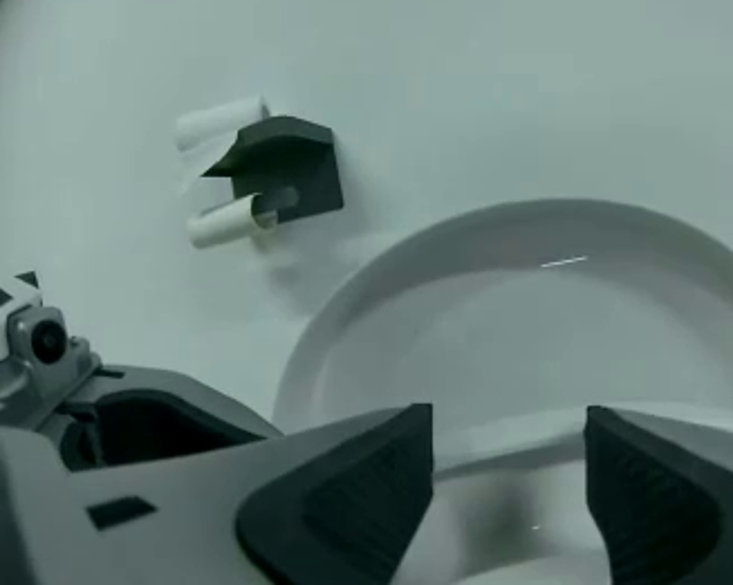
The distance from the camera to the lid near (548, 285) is 171 mm.
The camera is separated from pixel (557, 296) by 170 mm.
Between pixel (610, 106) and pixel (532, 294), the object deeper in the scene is pixel (610, 106).
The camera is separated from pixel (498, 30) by 280 mm.
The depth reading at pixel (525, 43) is 271 mm.
